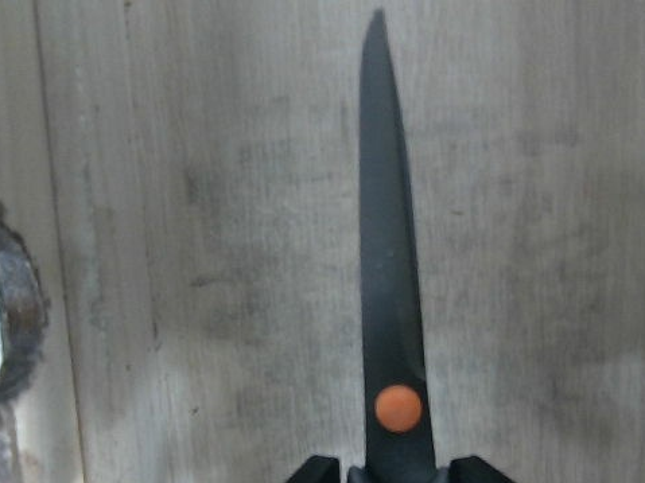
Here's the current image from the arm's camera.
need width of the orange pivot located at (397, 402) -> about 10 mm
If I'm looking through this camera, how far away is the orange pivot located at (397, 402)? -> about 139 mm
